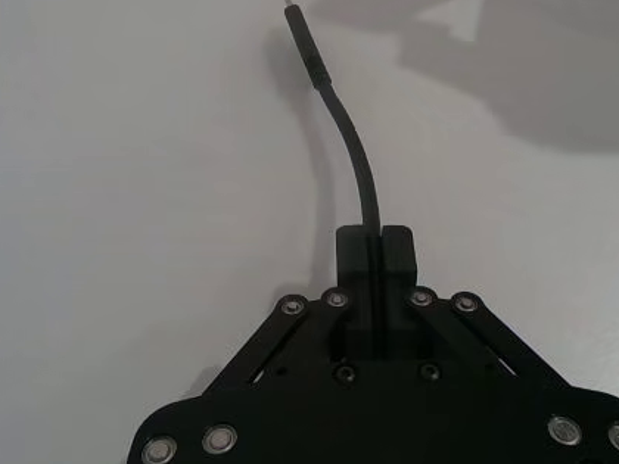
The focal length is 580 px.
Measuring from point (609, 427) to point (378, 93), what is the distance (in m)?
0.154

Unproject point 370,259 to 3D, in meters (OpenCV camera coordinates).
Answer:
(0.018, 0.008, 0.165)

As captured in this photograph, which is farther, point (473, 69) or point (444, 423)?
point (473, 69)

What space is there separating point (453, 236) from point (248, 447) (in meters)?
0.117

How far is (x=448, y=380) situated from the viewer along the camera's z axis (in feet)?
0.379

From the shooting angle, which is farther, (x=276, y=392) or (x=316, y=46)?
(x=316, y=46)

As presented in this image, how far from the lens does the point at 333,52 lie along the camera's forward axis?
0.768 ft

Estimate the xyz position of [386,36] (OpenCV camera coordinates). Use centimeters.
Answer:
(3.2, -8.1, 23.4)

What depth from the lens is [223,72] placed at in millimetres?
237

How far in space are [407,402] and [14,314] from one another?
15.6 cm

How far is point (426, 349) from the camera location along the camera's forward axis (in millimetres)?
147

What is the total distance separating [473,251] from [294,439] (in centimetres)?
11.1

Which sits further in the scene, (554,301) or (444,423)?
(554,301)

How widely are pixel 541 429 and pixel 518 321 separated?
0.083 m

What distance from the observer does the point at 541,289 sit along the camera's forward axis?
187 millimetres

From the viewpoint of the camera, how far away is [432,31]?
23.3cm

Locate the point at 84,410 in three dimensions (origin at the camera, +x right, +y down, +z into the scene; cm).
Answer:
(-7.2, 5.8, 19.6)

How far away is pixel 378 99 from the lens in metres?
0.223

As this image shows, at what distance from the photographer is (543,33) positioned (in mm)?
229

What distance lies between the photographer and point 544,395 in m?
0.110

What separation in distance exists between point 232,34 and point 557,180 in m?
0.144
